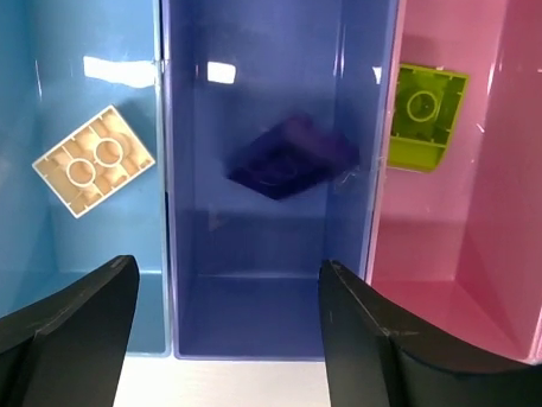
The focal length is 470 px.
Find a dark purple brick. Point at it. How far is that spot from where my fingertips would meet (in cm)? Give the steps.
Where the fingertips would meet: at (221, 269), depth ~ 14.9 cm
Dark purple brick: at (291, 157), depth ~ 22.1 cm
Ahead = object depth - fingertip depth = 22.1 - 14.9 = 7.2 cm
Right of the fingertips ~ 3.0 cm
Down from the fingertips ~ -4.5 cm
Total distance = sqrt(ahead**2 + right**2 + down**2) = sqrt(7.2**2 + 3.0**2 + (-4.5)**2) = 9.0 cm
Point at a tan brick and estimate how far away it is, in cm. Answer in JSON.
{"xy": [94, 160], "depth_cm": 20.9}
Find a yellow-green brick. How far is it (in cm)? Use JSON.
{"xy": [426, 118], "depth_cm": 20.2}
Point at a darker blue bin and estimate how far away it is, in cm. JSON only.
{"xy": [265, 306], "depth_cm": 22.6}
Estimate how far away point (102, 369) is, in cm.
11.6
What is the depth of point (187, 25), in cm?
18.7
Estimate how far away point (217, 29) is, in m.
0.210
